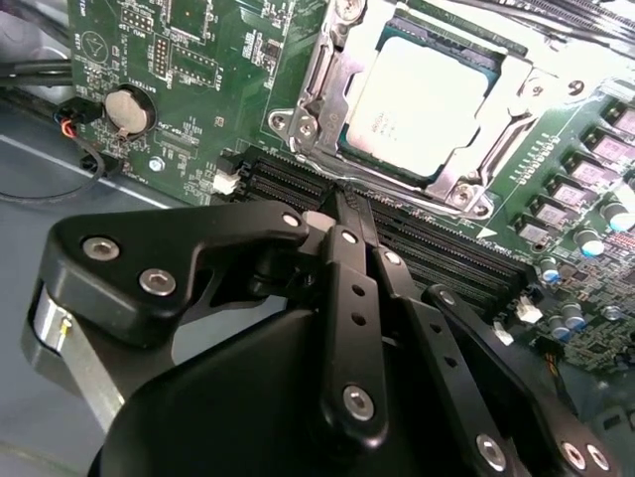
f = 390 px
the point at (x=76, y=344) z distance from camera - 70mm.
camera depth of the point at (x=195, y=67) - 162mm.
nearer item, the point at (x=334, y=325) vs the point at (x=575, y=26) - The point at (x=334, y=325).
true distance the point at (x=171, y=217) to the point at (x=262, y=120) - 93mm.
spatial distance the point at (x=575, y=26) to the point at (x=334, y=325) - 124mm.
measured distance the point at (x=76, y=344) to the point at (x=540, y=336) - 214mm.
the point at (x=262, y=120) observed depth - 169mm.
far object the point at (x=171, y=217) vs the point at (x=540, y=336) - The point at (x=540, y=336).
